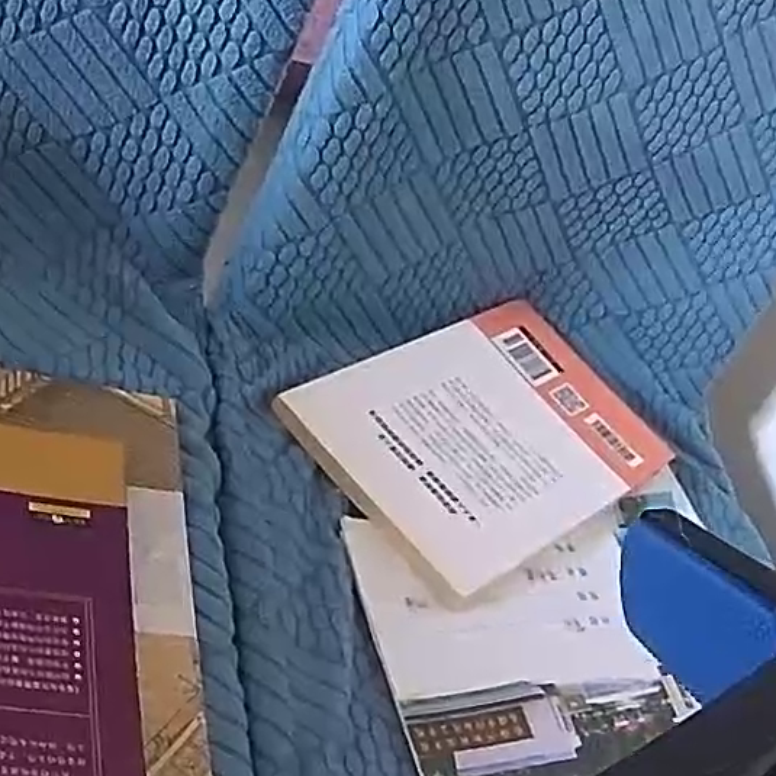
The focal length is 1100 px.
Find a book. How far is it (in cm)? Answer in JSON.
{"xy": [482, 437], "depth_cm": 60.3}
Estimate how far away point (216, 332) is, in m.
0.613
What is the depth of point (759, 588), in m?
0.100
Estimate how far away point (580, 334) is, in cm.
71.0
